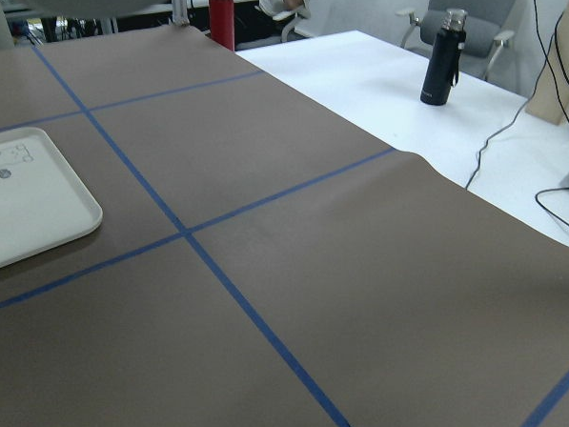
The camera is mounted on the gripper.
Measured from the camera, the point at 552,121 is 1102 mm away.
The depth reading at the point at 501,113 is 1140 mm.
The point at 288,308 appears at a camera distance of 479 mm.
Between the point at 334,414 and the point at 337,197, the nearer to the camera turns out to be the point at 334,414.
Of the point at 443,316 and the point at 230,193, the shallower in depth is the point at 443,316.
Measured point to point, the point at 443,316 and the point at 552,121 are 872 mm apart.
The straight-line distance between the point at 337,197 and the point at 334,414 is 322 mm.
